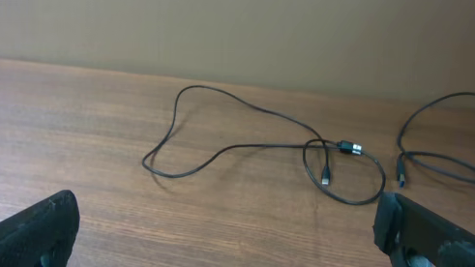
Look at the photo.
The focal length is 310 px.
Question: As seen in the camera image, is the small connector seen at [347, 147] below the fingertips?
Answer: no

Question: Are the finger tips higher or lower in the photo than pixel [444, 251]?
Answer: higher

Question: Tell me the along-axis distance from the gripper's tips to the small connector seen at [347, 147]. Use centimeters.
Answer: about 30.3 cm

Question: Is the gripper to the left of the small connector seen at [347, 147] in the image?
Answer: yes

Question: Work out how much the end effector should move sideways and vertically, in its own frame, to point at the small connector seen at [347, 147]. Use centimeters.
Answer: right 16.3 cm / down 18.6 cm

